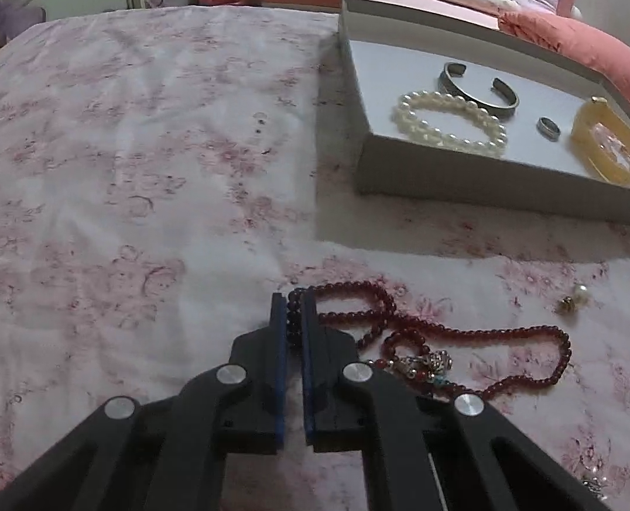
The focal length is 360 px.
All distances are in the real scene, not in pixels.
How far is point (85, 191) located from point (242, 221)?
8.4 cm

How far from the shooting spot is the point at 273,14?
0.951ft

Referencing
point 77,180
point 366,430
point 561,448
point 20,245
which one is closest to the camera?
point 366,430

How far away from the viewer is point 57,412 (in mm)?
96

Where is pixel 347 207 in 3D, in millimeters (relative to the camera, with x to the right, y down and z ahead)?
(15, -22, 163)

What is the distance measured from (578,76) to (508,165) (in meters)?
0.29

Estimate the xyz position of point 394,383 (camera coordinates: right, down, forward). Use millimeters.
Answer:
(18, 30, 78)

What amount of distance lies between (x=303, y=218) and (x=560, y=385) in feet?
0.46

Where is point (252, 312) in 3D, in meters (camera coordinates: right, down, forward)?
(-0.023, 0.021, 0.131)

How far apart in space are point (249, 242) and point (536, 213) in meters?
0.16

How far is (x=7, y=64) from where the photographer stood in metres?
0.22

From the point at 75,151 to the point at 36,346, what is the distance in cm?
11.5

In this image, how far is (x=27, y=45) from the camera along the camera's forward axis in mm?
245

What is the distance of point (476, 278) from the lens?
0.491ft

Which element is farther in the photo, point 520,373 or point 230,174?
point 230,174

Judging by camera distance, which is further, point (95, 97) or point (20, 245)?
point (95, 97)

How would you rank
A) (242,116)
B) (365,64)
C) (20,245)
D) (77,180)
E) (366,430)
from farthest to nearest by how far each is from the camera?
(365,64)
(242,116)
(77,180)
(20,245)
(366,430)

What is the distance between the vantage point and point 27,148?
0.531ft

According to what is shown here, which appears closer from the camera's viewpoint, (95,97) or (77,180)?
(77,180)

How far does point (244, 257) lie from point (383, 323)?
60 mm

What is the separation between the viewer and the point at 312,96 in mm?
210

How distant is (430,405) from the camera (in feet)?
0.25

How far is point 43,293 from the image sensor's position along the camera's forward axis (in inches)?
4.70
